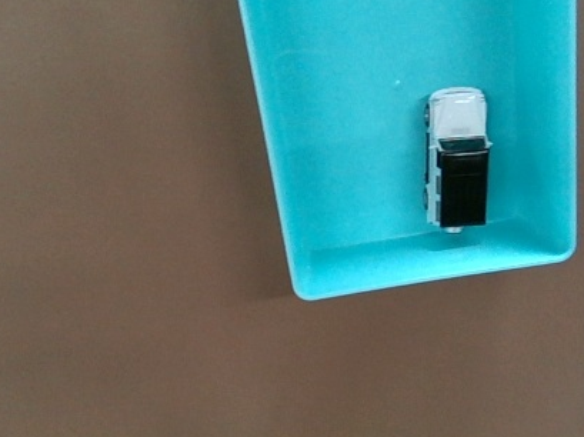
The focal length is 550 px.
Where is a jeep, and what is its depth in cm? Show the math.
Pixel: (459, 177)
Edges: (458, 87), (458, 232)
Span in the image = 232 - 87 = 145 px
True span ~ 13.0 cm
Distance from the camera = focal length * true span / span in the image = 550 * 13.0 / 145 = 49.3 cm
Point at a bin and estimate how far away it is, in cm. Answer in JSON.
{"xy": [366, 63], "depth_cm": 51.3}
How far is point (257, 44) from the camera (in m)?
0.448
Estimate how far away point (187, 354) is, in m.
0.621
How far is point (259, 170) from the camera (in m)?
0.547
